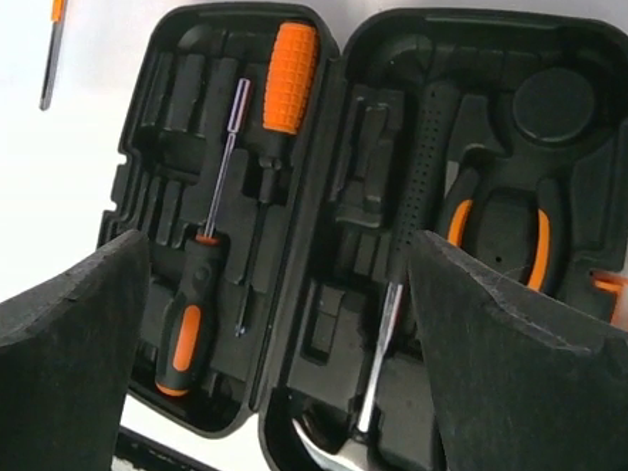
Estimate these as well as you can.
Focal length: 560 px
In this image, the tool case at (512, 109) sits on the gripper's right.
Counting only the direction the gripper points, the tool case at (512, 109) is ahead of the jaw tips by 10.6 centimetres.
The fingertips would draw even with the fat orange handle at (294, 57) after a forward move of 16.6 centimetres.
The left/right displacement of the fat orange handle at (294, 57) relative to the tool tip is 0.9 centimetres to the right.
